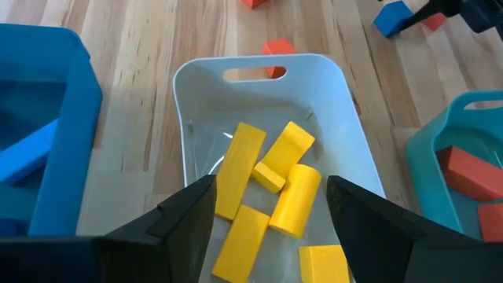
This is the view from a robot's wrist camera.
which one closer to gripper, the yellow bar block at <292, 209> or the blue bin at <49, 86>? Answer in a sentence.

It's the yellow bar block.

